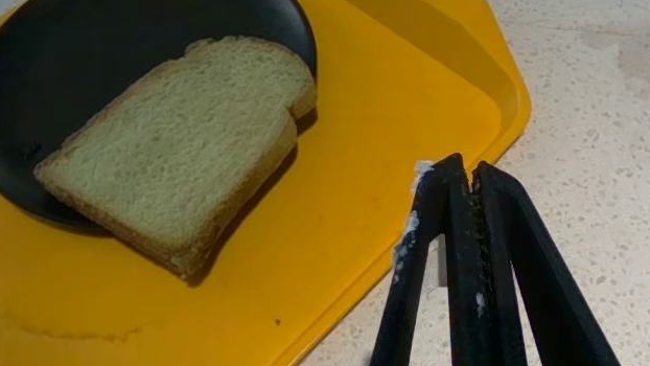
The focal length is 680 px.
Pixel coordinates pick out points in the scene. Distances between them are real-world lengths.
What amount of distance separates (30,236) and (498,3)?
1.053 ft

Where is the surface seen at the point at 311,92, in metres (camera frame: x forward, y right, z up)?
(0.384, -0.006, 0.050)

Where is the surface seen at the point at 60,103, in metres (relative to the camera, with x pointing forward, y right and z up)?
(0.430, -0.158, 0.048)

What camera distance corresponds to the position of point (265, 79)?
38.7 centimetres

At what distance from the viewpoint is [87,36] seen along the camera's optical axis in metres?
0.451

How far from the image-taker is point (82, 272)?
0.380m

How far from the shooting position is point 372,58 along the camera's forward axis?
432 millimetres

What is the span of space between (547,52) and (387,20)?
10.5cm

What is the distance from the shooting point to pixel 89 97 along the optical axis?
42.9 centimetres

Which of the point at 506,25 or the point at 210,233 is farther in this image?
the point at 506,25

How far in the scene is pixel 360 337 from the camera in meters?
0.340

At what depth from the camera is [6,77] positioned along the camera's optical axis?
1.433ft

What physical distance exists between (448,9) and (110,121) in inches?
8.11

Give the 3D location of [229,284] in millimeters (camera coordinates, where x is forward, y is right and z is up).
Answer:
(362, -49, -54)

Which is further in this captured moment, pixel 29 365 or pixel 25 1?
pixel 25 1

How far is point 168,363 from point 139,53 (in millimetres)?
198

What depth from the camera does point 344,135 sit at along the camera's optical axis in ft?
1.320

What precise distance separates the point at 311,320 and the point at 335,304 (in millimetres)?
17

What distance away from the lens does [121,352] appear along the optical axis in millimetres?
352

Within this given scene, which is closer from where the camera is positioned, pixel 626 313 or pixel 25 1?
pixel 626 313

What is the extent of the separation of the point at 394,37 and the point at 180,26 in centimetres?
13.6
